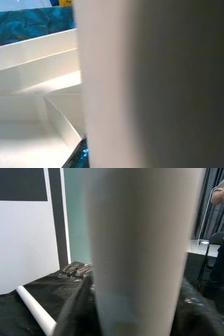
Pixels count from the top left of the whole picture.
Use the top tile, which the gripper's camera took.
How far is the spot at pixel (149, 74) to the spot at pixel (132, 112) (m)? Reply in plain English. The 3D distance between the spot at pixel (149, 74) and the spot at pixel (132, 112) comes to 0.009 m.
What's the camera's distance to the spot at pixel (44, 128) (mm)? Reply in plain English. In camera coordinates, the spot at pixel (44, 128) has a depth of 274 mm.
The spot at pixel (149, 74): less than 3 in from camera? yes
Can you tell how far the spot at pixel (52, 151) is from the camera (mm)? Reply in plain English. Along the camera's viewing axis, the spot at pixel (52, 151) is 250 mm out.
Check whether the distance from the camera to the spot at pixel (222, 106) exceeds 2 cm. yes
